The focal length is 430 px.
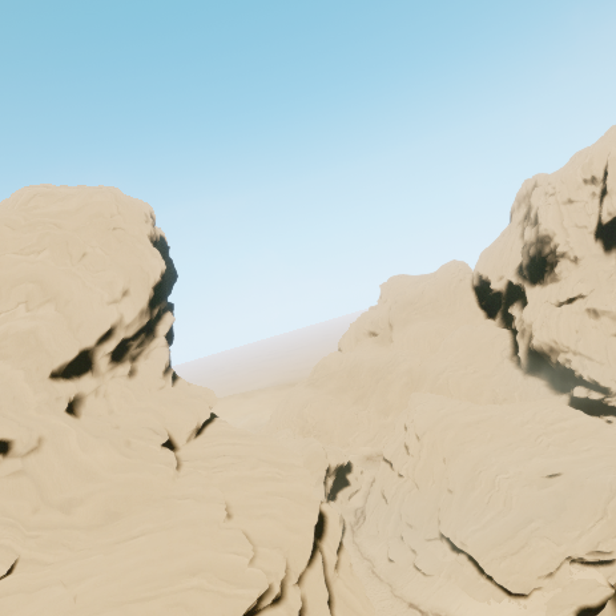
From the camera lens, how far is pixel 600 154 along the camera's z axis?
58650mm

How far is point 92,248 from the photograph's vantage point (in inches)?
1246

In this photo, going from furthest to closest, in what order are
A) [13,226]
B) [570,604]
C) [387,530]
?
[387,530], [570,604], [13,226]

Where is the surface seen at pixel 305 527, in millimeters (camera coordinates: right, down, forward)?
(-37, 13185, 26667)

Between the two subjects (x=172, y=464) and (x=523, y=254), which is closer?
(x=172, y=464)

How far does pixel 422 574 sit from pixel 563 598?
12.1 meters

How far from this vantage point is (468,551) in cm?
3907

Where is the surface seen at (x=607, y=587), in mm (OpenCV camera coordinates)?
(25869, 23953, 36326)

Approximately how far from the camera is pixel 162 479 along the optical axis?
87.8ft

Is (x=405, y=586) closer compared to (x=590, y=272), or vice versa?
(x=405, y=586)

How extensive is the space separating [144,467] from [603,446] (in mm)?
45041

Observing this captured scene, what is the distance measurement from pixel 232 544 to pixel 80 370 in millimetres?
14527

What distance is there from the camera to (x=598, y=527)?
3761cm

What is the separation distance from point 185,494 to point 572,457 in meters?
38.5

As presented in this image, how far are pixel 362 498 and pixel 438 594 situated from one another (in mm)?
21729

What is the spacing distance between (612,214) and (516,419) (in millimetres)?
34729

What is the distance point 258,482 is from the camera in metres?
28.7

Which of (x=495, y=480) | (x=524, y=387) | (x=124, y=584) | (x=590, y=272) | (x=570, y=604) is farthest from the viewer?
(x=524, y=387)

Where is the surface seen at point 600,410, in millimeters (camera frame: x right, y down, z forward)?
(45011, 15601, 63160)

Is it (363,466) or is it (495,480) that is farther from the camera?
(363,466)

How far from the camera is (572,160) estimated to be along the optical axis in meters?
63.3

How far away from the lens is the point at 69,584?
70.9 feet

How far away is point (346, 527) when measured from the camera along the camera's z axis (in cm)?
5480
